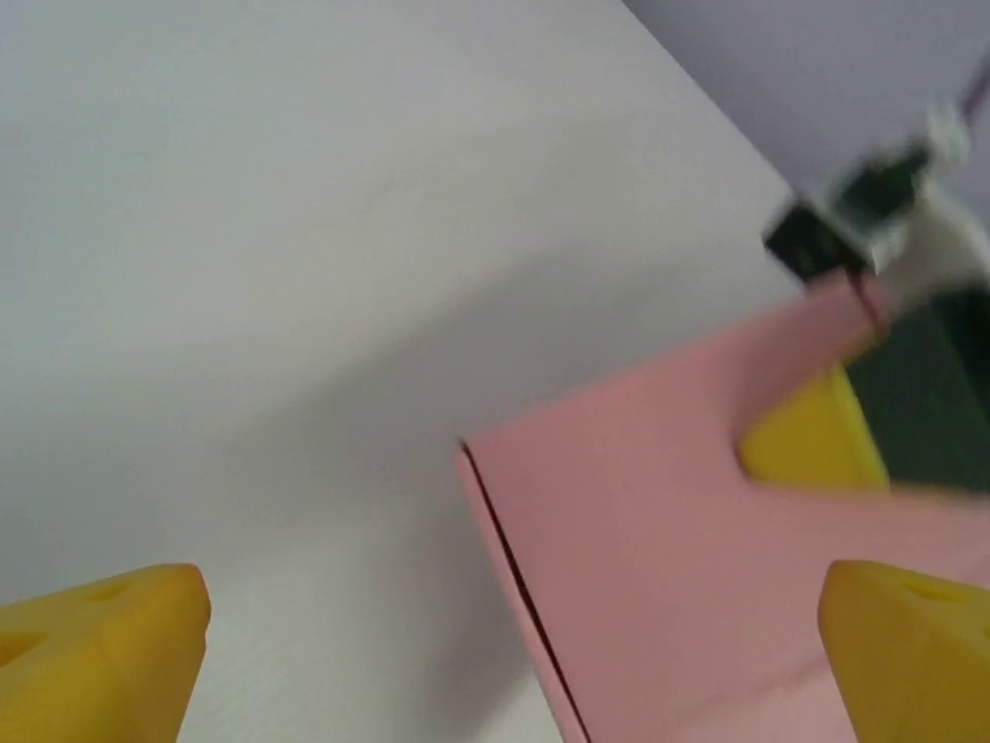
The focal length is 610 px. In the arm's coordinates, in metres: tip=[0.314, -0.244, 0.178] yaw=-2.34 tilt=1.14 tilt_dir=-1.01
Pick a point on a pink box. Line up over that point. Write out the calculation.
Pink box: at (613, 475)
Where the gripper would land: (289, 710)
Offset right in the image ≈ 0.058 m
Offset up in the image ≈ 0.051 m
Image right, in the arm's axes = (cos(yaw), sin(yaw)) = (cos(-2.34), sin(-2.34)) = (-0.696, -0.718)
Image up, in the arm's axes = (-sin(yaw), cos(yaw)) = (0.718, -0.696)
Move = offset right × image right + offset up × image up = 0.058 × (-0.696, -0.718) + 0.051 × (0.718, -0.696) = (-0.004, -0.077) m
Goal = tip + move = (0.314, -0.244) + (-0.004, -0.077) = (0.310, -0.321) m
Distance to move = √((-0.004)² + (-0.077)²) = 0.077 m
Lined up before the move (within 0.02 m)? 0.077 ≥ 0.02, so no
